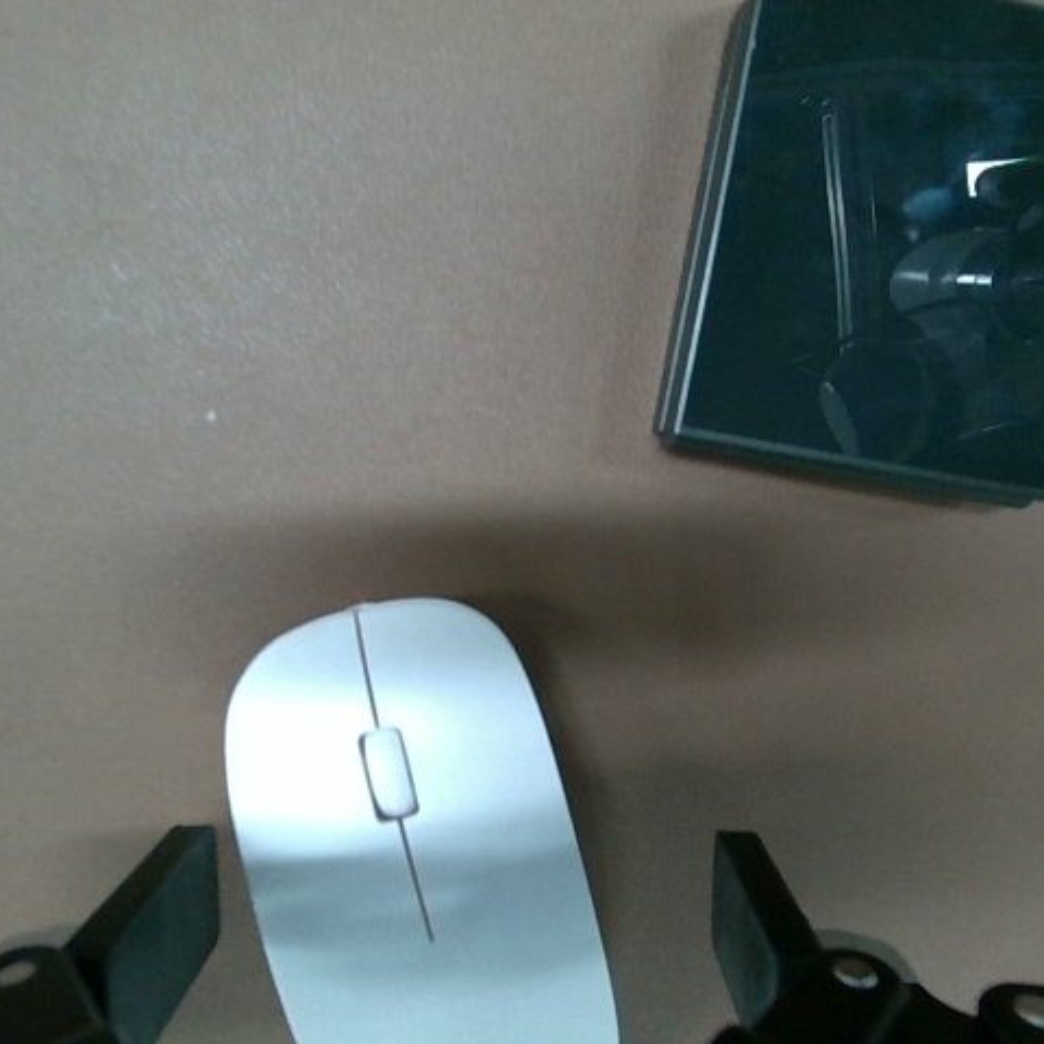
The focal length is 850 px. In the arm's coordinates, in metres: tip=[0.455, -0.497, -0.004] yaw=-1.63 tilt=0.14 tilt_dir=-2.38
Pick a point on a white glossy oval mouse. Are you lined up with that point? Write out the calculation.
White glossy oval mouse: at (409, 823)
Going straight down, the gripper lands at: (467, 850)
Error right in the image ≈ -0.010 m
Error up in the image ≈ 0.015 m
Image right, in the arm's axes = (cos(yaw), sin(yaw)) = (cos(-1.63), sin(-1.63)) = (-0.059, -0.998)
Image up, in the arm's axes = (-sin(yaw), cos(yaw)) = (0.998, -0.059)
Move = error right * image right + error up * image up = -0.010 * (-0.059, -0.998) + 0.015 * (0.998, -0.059) = (0.016, 0.009) m
New position = tip + move = (0.455, -0.497) + (0.016, 0.009) = (0.471, -0.488) m
Distance to move = sqrt(0.016^2 + 0.009^2) = 0.018 m
Lined up (within 0.02 m)? 0.018 < 0.02, so yes
